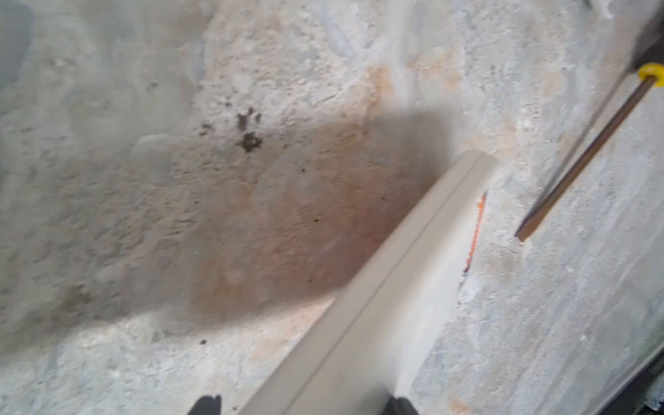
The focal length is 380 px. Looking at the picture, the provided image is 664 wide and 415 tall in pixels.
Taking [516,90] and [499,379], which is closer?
[516,90]

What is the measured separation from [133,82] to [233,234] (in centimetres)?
4.8

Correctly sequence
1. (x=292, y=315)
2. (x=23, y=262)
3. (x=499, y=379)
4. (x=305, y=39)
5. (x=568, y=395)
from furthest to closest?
(x=568, y=395), (x=499, y=379), (x=292, y=315), (x=305, y=39), (x=23, y=262)

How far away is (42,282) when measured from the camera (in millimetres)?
88

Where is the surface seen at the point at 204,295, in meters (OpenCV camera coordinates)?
(-0.039, 0.025, 0.114)

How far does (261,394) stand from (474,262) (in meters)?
0.14

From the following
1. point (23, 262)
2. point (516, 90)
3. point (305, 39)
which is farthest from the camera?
point (516, 90)

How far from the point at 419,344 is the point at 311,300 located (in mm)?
44

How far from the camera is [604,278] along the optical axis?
28.4 cm

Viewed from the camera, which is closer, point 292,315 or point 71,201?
point 71,201

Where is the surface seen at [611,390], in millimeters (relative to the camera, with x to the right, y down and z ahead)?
(254, 155, 383)

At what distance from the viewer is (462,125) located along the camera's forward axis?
154 mm

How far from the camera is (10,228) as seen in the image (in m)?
0.08

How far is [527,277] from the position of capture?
0.23m

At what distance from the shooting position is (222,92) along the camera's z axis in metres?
0.10

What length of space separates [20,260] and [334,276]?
3.71 inches

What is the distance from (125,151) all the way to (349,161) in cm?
6.8

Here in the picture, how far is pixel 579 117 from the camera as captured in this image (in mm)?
199

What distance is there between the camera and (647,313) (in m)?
0.36

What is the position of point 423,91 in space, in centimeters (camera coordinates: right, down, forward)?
(3.1, -3.8, 13.7)

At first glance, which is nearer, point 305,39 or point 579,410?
point 305,39

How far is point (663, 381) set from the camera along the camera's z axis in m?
0.40

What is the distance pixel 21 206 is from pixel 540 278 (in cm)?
24.6
